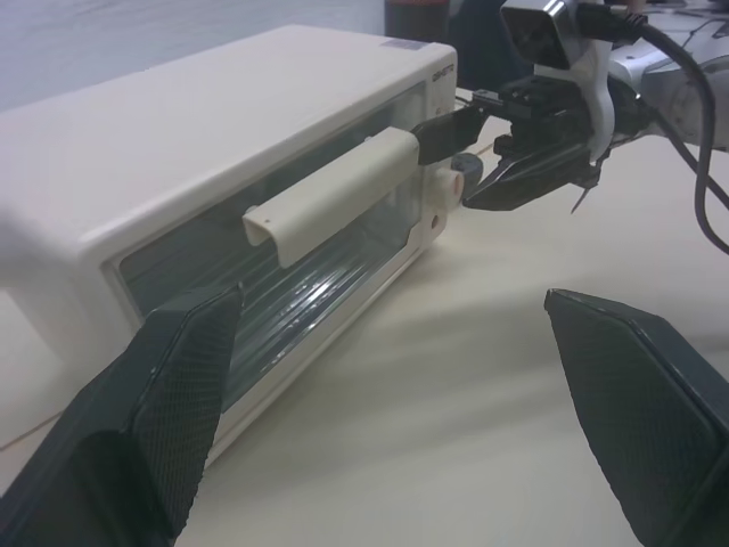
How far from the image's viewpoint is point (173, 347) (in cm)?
6.7

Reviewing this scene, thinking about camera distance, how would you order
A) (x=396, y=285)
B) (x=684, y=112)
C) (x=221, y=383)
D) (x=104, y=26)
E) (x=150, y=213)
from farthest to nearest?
1. (x=104, y=26)
2. (x=396, y=285)
3. (x=684, y=112)
4. (x=150, y=213)
5. (x=221, y=383)

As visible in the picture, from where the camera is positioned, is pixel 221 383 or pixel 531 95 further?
pixel 531 95

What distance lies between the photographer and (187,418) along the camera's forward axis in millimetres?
71

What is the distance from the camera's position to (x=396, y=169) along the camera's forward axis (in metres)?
0.249

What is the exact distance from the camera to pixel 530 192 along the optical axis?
0.246 meters

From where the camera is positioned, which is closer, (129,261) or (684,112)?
(129,261)

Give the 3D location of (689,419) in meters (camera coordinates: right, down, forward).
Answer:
(0.044, 0.020, 0.060)

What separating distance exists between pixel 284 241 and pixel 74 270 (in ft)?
0.261

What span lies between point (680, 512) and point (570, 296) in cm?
4.3

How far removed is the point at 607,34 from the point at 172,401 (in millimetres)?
256

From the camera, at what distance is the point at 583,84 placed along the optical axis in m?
0.247

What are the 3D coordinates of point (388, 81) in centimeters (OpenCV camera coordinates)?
(1.5, -12.1, 27.8)

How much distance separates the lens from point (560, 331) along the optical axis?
98 millimetres

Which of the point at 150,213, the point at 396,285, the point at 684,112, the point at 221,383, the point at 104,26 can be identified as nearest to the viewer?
the point at 221,383

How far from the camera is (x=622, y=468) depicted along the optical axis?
75 mm

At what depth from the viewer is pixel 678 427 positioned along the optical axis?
0.062 m

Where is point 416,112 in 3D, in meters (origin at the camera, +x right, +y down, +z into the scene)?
(0.037, -0.116, 0.319)

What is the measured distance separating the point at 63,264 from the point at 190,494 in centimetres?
13.1

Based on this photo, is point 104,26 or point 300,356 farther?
point 104,26

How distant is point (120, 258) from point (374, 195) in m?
0.126

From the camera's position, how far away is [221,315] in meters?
0.086

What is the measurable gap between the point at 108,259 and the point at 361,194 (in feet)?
0.388
